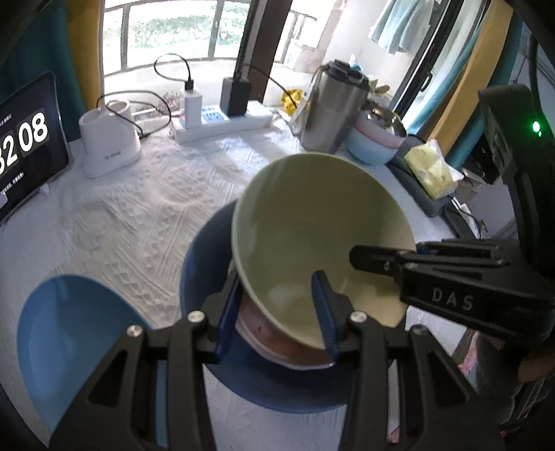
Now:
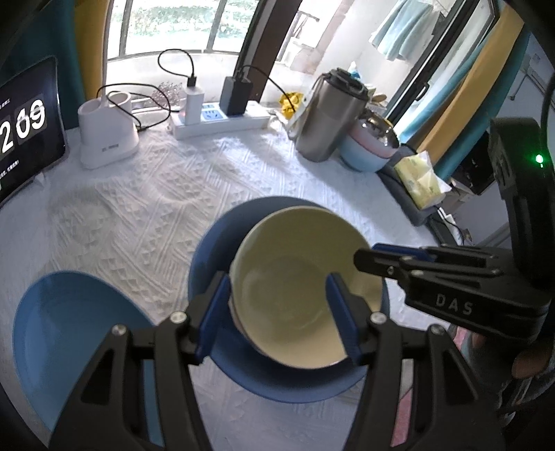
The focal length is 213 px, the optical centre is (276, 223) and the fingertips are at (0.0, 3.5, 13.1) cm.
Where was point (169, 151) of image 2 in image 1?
[171, 155]
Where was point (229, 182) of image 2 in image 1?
[232, 182]
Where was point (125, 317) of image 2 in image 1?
[126, 322]
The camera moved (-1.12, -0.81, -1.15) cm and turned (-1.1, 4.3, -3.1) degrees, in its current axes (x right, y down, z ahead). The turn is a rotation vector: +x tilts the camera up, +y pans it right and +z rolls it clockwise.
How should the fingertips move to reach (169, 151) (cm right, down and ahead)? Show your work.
Match in image 1: (171, 155)
Lens distortion: too large to triangulate
Estimated depth ≈ 27.8 cm
Right of the camera ≈ -16.0 cm
Down from the camera ≈ -10.9 cm
Offset = (right, down, depth) - fingertips = (-16.0, -10.9, 27.8) - (0.0, 3.5, 13.1) = (-16.0, -14.4, 14.7) cm
Between the fingers? no
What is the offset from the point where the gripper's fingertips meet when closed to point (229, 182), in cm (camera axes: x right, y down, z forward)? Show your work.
Match in image 1: (232, 182)
Lens distortion: too large to triangulate
Estimated depth ≈ 28.6 cm
Right of the camera ≈ -6.5 cm
Down from the camera ≈ -5.7 cm
Offset = (right, down, depth) - fingertips = (-6.5, -5.7, 28.6) - (0.0, 3.5, 13.1) = (-6.5, -9.2, 15.5) cm
Between the fingers? no
